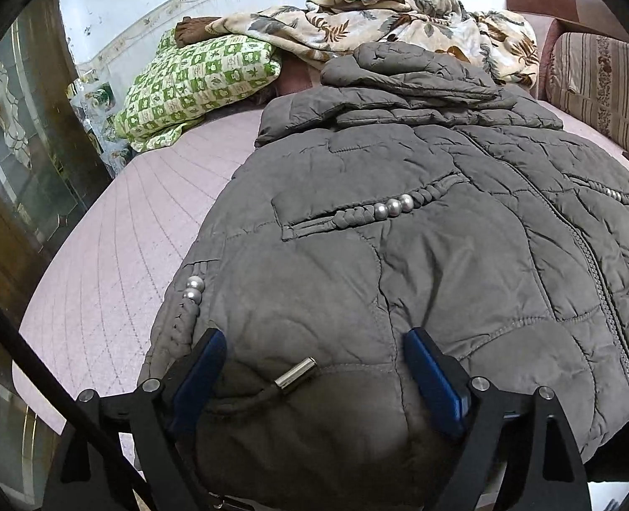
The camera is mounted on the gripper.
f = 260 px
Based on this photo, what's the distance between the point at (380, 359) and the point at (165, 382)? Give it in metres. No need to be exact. It comes to 0.08 m.
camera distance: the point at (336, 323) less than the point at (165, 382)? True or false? False
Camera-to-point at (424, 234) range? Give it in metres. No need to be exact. Around 0.13 m.
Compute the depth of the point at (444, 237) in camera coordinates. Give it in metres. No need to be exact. The depth is 0.12 m.
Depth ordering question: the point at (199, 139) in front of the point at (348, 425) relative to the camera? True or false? False
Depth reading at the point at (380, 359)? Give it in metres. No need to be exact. Close to 0.10 m.
